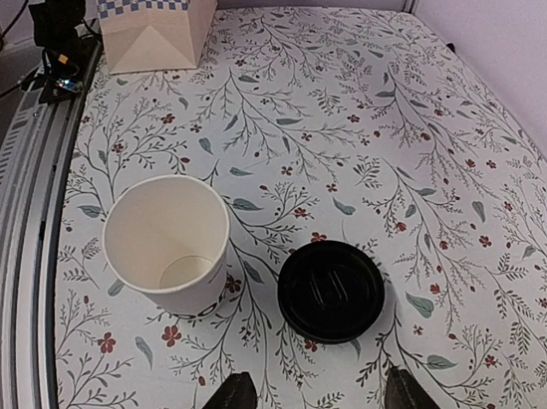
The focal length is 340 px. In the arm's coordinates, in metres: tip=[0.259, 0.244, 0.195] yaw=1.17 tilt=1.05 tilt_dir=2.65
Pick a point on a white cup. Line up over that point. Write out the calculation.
White cup: at (166, 228)
Where the gripper would land: (282, 406)
Gap right in the picture ≈ -0.102 m
Gap up in the picture ≈ 0.130 m
Picture right, in the arm's axes = (cos(yaw), sin(yaw)) = (cos(1.17), sin(1.17)) = (0.390, 0.921)
Picture up, in the arm's axes = (-sin(yaw), cos(yaw)) = (-0.921, 0.390)
Move = gap right * picture right + gap up * picture up = -0.102 * (0.390, 0.921) + 0.130 * (-0.921, 0.390) = (-0.160, -0.043) m
Goal = tip + move = (0.259, 0.244) + (-0.160, -0.043) = (0.099, 0.201) m
Distance to move = sqrt((-0.160)^2 + (-0.043)^2) = 0.166 m
Lined up to begin with (within 0.02 m)? 0.166 >= 0.02, so no
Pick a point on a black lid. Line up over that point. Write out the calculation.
Black lid: at (330, 285)
Where the gripper would land: (282, 406)
Gap right in the picture ≈ 0.039 m
Gap up in the picture ≈ 0.105 m
Picture right, in the arm's axes = (cos(yaw), sin(yaw)) = (cos(1.17), sin(1.17)) = (0.390, 0.921)
Picture up, in the arm's axes = (-sin(yaw), cos(yaw)) = (-0.921, 0.390)
Move = gap right * picture right + gap up * picture up = 0.039 * (0.390, 0.921) + 0.105 * (-0.921, 0.390) = (-0.081, 0.077) m
Goal = tip + move = (0.259, 0.244) + (-0.081, 0.077) = (0.178, 0.321) m
Distance to move = sqrt((-0.081)^2 + 0.077^2) = 0.112 m
Lined up to begin with (within 0.02 m)? 0.112 >= 0.02, so no
